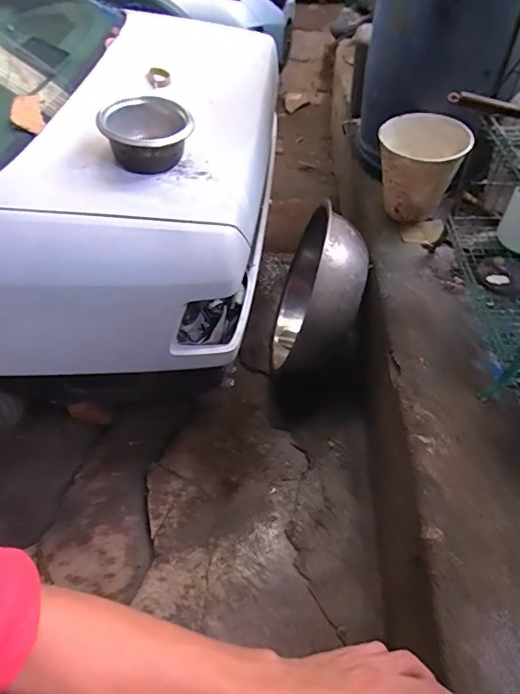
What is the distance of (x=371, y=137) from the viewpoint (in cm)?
177.4

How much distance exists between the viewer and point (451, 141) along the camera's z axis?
145.9 cm

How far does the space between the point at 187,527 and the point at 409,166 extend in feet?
4.188

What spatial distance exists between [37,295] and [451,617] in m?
1.061

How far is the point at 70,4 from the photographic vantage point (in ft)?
5.422

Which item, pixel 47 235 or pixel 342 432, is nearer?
pixel 47 235

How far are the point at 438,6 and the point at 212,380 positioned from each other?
1.279 meters

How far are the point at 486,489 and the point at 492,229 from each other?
0.815 m

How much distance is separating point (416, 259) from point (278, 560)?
39.65 inches

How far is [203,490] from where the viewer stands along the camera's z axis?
1514 millimetres

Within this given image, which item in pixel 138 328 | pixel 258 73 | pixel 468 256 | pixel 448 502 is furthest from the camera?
pixel 258 73

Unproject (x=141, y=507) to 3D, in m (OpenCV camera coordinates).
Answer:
(-0.376, 0.508, 1.495)

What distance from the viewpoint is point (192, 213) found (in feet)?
3.587

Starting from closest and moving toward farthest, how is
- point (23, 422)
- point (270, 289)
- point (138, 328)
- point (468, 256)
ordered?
point (138, 328) < point (468, 256) < point (23, 422) < point (270, 289)

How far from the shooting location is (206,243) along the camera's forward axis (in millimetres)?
1069

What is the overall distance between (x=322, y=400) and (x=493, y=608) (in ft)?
2.772

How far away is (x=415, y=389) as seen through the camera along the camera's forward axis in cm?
116.6

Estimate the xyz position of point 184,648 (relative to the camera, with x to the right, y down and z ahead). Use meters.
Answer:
(-0.057, 0.229, 0.358)

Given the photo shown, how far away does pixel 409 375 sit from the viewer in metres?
1.193

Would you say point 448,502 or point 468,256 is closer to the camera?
point 448,502

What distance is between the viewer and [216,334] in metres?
1.333

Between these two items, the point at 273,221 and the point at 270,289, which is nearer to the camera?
the point at 270,289

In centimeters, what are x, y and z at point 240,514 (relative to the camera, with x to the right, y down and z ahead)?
(-6.1, 52.7, 148.4)
